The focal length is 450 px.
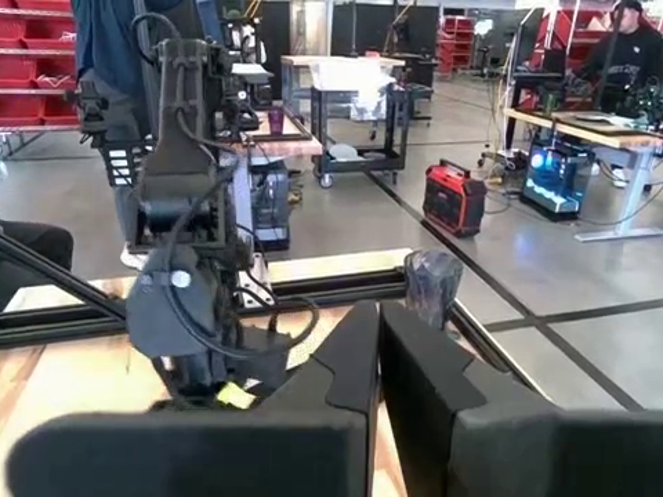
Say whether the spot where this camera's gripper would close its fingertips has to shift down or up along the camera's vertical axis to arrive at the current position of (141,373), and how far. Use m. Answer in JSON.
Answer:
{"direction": "down", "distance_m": 0.155}

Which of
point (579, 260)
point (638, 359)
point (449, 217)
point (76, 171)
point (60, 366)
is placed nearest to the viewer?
point (60, 366)

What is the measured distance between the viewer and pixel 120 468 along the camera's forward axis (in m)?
0.033

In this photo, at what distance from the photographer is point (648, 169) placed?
299.7cm

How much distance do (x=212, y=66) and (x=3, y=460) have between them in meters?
0.492

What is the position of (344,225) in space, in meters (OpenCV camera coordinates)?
(0.099, -0.171, 3.313)

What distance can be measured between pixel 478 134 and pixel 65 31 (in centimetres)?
478.2

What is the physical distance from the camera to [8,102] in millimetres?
4723

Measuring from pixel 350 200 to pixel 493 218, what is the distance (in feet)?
3.847

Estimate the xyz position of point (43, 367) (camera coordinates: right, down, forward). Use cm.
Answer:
(-40.5, 16.8, 62.8)

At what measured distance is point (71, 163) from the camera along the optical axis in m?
4.794

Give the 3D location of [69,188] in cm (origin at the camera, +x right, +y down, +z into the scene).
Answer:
(-236.6, -54.6, 402.8)

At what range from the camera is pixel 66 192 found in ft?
12.830

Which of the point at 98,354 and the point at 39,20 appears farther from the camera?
the point at 39,20

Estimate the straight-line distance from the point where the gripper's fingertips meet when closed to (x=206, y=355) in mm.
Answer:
304

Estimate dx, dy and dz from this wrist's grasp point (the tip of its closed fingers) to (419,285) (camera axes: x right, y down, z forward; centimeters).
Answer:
(12.4, 3.9, 58.1)

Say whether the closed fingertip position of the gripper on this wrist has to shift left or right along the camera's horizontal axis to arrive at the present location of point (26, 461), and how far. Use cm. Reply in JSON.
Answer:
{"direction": "left", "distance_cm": 3.4}

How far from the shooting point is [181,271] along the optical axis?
32.1 cm

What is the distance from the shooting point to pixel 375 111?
3.848 m

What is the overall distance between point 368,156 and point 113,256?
2549 millimetres

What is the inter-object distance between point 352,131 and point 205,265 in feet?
16.096

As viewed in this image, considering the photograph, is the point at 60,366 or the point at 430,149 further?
the point at 430,149

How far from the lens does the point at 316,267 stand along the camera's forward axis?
886mm

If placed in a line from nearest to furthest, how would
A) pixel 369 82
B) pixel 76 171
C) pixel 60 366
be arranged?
1. pixel 60 366
2. pixel 369 82
3. pixel 76 171

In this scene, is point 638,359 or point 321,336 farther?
point 638,359

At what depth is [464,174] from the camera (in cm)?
314.5

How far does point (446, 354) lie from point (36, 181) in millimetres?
5023
